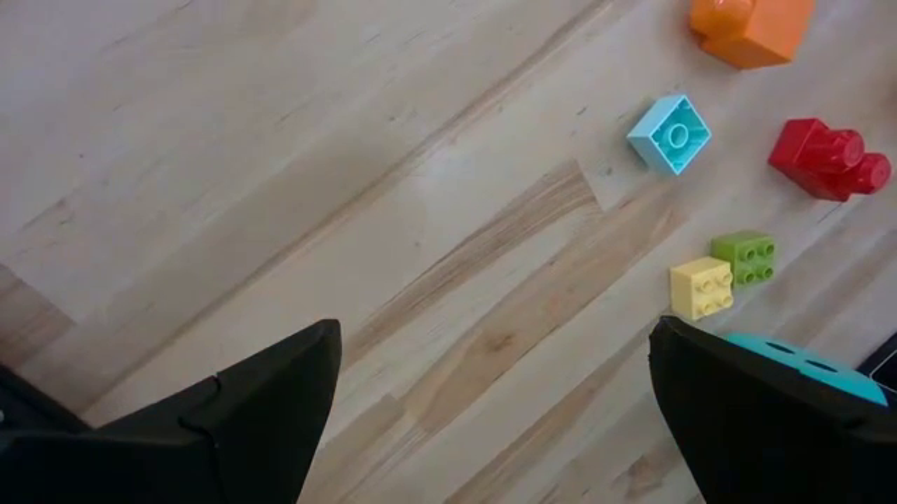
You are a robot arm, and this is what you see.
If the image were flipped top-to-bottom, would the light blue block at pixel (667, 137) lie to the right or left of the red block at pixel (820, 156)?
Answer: Left.
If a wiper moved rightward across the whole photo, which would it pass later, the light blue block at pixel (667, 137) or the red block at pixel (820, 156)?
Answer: The red block.
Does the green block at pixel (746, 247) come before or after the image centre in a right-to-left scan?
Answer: Before.
